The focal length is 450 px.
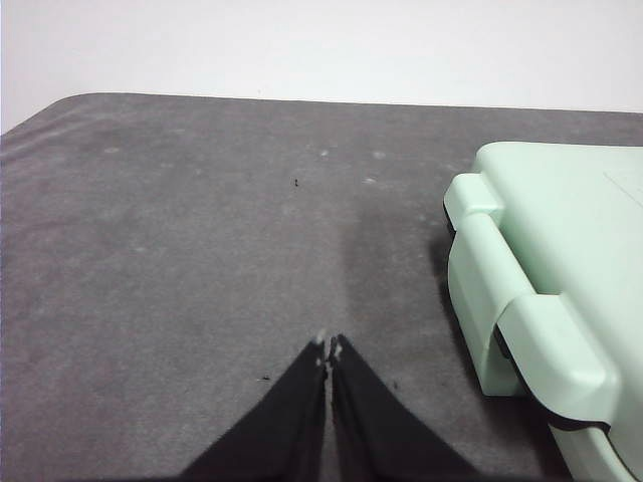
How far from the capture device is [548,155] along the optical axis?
309 millimetres

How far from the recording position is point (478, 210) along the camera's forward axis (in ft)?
0.888

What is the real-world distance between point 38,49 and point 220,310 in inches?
22.42

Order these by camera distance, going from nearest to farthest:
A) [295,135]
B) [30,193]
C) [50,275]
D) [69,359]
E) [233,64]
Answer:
[69,359], [50,275], [30,193], [295,135], [233,64]

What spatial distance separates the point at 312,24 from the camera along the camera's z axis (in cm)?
63.3

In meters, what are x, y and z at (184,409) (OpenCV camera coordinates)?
(-0.074, 0.086, 0.235)

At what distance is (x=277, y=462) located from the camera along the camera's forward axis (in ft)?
0.225

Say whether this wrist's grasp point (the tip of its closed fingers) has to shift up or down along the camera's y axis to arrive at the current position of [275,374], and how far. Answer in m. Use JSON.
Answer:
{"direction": "down", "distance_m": 0.045}

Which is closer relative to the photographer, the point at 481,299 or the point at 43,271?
the point at 481,299

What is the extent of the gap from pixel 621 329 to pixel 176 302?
24.6 cm

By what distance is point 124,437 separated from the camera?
8.70 inches

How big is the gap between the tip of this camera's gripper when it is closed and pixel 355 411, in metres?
0.042

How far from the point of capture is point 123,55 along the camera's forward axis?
0.644 meters

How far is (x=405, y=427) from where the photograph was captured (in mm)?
76

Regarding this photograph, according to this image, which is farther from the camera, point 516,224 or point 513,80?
point 513,80

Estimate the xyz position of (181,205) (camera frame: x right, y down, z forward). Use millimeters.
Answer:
(-131, -32, 406)

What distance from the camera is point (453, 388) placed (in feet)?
0.828

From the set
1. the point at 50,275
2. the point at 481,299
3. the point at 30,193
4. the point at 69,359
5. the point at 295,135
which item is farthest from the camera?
the point at 295,135

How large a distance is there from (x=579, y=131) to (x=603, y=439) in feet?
1.767

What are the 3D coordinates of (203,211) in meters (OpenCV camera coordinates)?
(-0.110, -0.026, 0.400)

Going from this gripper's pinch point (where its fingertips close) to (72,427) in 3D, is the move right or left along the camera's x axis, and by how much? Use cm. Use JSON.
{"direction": "left", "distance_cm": 12.6}

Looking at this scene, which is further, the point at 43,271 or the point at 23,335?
the point at 43,271

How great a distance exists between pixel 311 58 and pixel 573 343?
58.0cm

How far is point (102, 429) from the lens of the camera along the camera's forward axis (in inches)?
8.80

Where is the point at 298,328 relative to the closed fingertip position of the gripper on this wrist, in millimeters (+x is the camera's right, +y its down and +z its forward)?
(-20, 25, 162)

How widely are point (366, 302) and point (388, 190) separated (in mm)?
170

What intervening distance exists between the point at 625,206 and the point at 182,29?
1.942 feet
